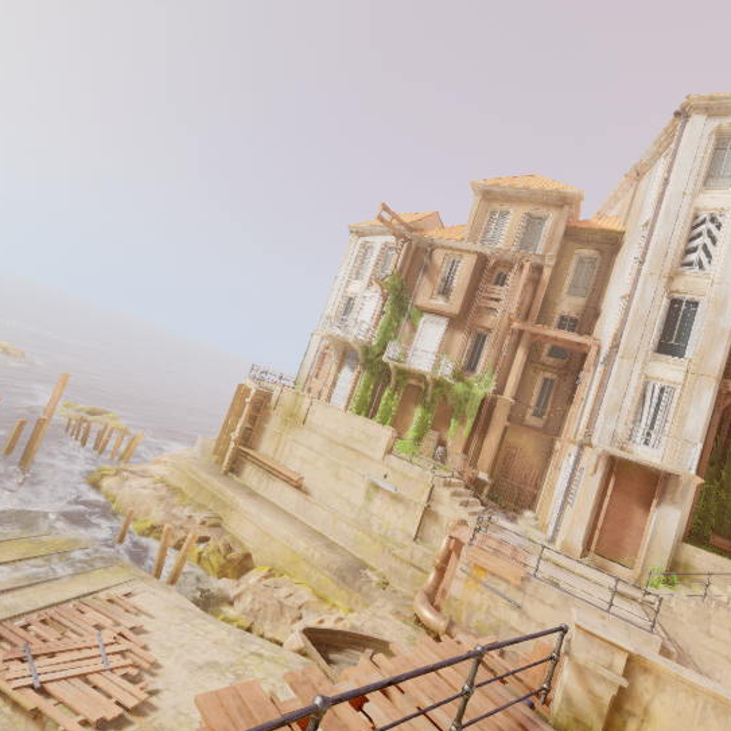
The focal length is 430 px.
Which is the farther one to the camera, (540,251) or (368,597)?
(540,251)

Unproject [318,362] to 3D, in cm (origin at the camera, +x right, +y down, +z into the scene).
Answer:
(-333, -24, 3047)

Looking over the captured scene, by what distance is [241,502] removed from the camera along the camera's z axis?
21.0m

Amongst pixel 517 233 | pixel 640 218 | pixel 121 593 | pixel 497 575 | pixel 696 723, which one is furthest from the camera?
pixel 517 233

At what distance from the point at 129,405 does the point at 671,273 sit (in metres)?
53.1

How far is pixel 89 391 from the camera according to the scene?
2011 inches

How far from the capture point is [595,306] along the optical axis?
24300 mm

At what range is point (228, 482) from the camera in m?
22.9

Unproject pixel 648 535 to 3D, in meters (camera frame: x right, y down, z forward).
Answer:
(10.81, 6.45, 16.85)

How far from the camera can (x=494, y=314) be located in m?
25.2

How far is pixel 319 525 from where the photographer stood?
20428mm

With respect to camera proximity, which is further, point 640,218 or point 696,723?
point 640,218

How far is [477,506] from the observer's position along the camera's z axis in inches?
759

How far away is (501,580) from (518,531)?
688 centimetres

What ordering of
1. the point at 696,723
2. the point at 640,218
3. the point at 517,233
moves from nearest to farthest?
1. the point at 696,723
2. the point at 640,218
3. the point at 517,233

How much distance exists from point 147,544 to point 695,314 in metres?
25.9

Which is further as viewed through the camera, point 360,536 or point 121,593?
point 360,536

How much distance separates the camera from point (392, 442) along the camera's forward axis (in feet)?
66.0

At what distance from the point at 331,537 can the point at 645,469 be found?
13369mm

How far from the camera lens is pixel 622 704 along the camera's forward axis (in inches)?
196

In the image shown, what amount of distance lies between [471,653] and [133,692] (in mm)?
10436

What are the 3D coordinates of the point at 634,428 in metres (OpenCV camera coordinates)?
(10.22, 2.37, 16.59)

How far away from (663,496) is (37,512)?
26.0m
